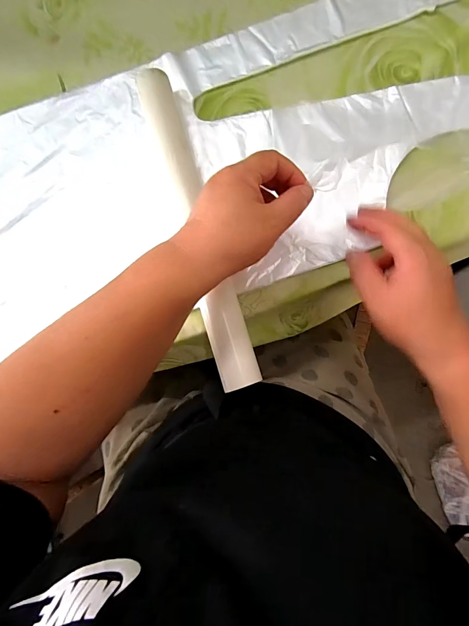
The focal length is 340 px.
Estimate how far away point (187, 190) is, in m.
0.34
